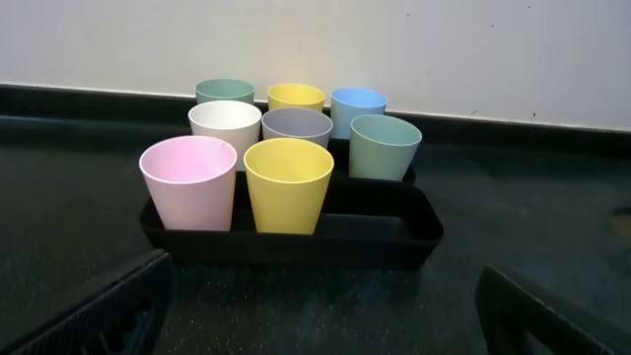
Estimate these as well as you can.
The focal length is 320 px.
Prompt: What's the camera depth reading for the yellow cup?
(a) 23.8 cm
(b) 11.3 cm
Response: (a)

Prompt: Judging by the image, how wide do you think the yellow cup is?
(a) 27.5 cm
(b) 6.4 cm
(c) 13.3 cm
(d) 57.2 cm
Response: (b)

